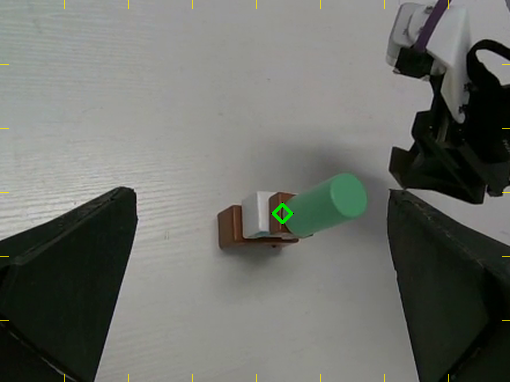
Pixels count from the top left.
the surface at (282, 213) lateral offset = right 1.0 centimetres
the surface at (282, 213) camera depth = 32.4 centimetres
